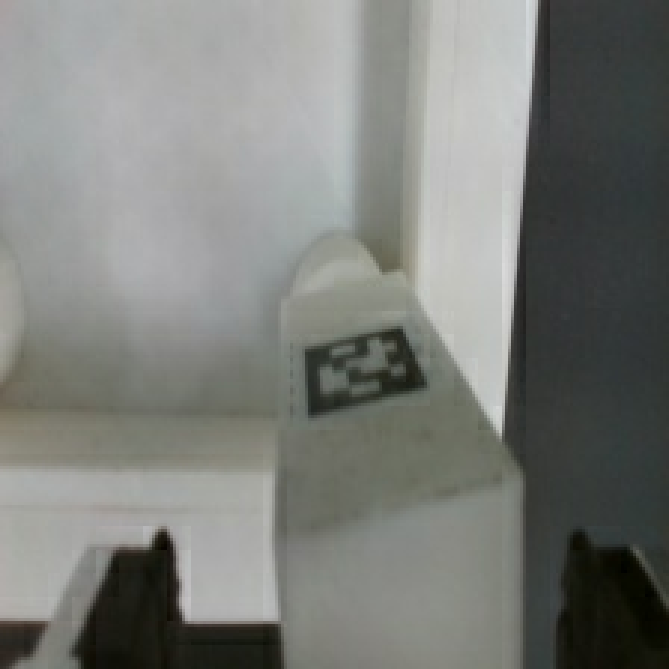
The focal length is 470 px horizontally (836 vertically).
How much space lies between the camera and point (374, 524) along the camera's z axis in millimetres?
60

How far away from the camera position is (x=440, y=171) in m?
0.122

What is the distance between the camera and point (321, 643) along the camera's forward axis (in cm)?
6.2

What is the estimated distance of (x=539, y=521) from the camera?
171 millimetres

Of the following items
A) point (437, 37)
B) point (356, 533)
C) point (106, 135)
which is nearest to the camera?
point (356, 533)

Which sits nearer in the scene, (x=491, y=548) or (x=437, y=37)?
(x=491, y=548)

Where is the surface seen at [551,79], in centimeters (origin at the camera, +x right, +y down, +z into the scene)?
(6.6, -4.4, 14.7)

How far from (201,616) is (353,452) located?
0.284ft

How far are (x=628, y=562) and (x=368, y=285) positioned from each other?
60mm

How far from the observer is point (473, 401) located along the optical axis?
7.4cm

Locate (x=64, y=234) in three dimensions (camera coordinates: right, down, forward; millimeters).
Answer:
(-83, -16, 142)

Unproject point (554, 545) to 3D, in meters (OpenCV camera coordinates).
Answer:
(0.078, 0.044, 0.173)

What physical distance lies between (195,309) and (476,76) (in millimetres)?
91

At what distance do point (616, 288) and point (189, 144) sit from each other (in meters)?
0.141

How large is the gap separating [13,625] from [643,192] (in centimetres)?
22.8

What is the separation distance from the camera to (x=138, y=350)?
0.149 metres

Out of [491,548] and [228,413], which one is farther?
[228,413]

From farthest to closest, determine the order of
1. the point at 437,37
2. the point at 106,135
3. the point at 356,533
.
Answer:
1. the point at 106,135
2. the point at 437,37
3. the point at 356,533

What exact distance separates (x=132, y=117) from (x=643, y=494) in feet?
0.615

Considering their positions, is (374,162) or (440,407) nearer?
(440,407)

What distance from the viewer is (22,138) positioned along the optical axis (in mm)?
138

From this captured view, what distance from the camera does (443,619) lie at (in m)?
0.063

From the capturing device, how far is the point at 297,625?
62 mm
